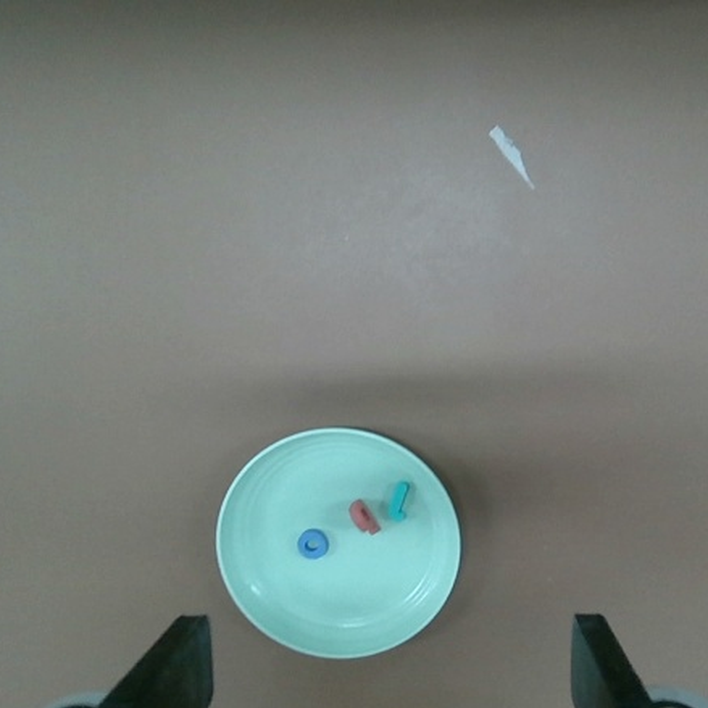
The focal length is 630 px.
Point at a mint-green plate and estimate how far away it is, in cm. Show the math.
Location: (350, 603)
Edges: (218, 532), (458, 554)
Apparent span = sqrt((458 - 218)**2 + (554 - 532)**2) = 241 px
True span ~ 19.5 cm
Distance = focal length * true span / apparent span = 630 * 19.5 / 241 = 51.0 cm
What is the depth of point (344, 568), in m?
0.530
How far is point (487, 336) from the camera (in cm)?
50.3
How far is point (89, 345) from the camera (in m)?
0.506
